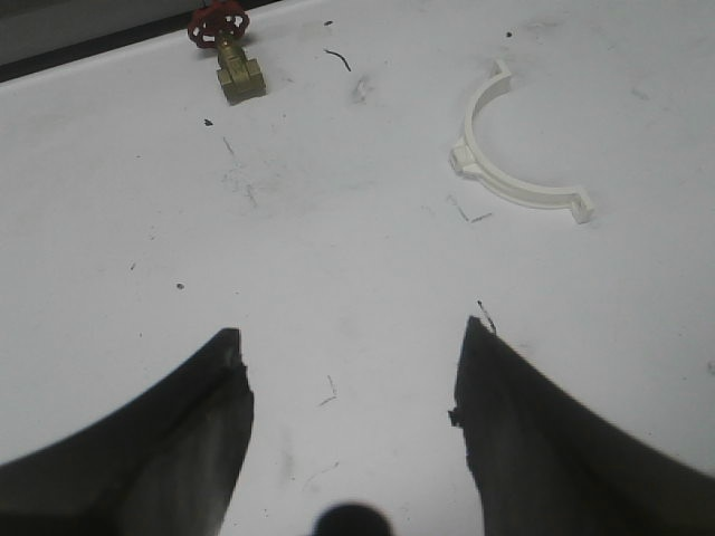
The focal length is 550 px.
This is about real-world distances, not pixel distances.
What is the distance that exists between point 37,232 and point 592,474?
1.397 ft

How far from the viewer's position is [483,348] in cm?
10.9

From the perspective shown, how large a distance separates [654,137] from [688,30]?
0.430ft

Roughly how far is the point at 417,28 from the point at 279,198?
0.209 metres

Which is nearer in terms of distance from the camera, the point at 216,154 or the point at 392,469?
the point at 392,469

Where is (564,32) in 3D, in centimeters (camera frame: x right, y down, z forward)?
(18.1, -18.4, 48.4)

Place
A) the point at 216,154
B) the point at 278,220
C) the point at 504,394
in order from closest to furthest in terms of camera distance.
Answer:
the point at 504,394 < the point at 278,220 < the point at 216,154

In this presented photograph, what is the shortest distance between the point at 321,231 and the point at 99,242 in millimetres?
159

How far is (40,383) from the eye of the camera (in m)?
0.350

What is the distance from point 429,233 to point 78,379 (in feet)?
0.823

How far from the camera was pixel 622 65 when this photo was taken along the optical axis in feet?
1.524

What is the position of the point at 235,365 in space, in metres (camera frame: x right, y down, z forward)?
(-0.024, 0.024, 0.109)

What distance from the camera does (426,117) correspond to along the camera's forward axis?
44.3 centimetres

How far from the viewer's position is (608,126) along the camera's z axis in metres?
0.434

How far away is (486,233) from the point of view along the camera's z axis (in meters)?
0.393

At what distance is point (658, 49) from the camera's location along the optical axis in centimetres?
47.2

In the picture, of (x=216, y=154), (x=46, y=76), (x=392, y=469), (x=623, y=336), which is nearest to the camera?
(x=392, y=469)

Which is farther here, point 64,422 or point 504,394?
point 64,422

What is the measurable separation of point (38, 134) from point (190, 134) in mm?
122

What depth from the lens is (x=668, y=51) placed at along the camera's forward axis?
0.470 metres

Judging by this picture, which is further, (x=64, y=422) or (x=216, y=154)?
(x=216, y=154)

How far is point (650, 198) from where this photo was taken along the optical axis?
0.404 metres

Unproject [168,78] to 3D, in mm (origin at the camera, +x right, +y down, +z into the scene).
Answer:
(-161, -140, 468)
